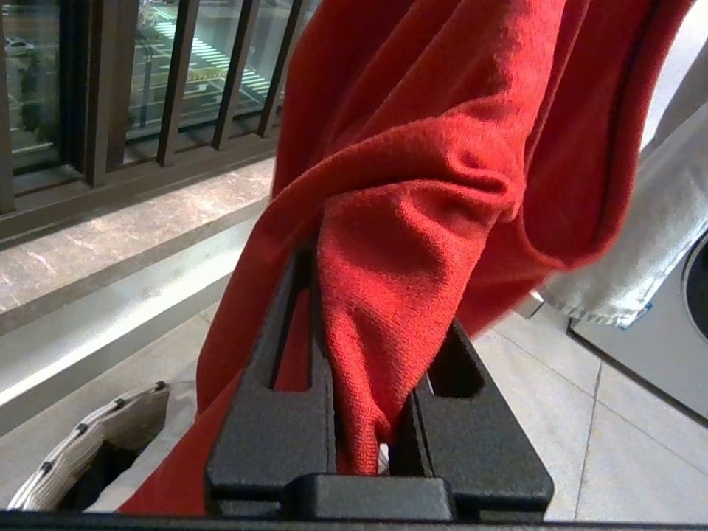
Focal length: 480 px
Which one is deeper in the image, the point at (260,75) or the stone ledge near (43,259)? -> the point at (260,75)
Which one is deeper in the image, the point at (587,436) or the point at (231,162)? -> the point at (587,436)
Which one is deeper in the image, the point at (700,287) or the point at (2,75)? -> the point at (700,287)
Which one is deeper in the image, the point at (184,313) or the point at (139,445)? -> the point at (184,313)
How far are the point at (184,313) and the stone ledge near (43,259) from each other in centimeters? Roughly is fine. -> 35 centimetres
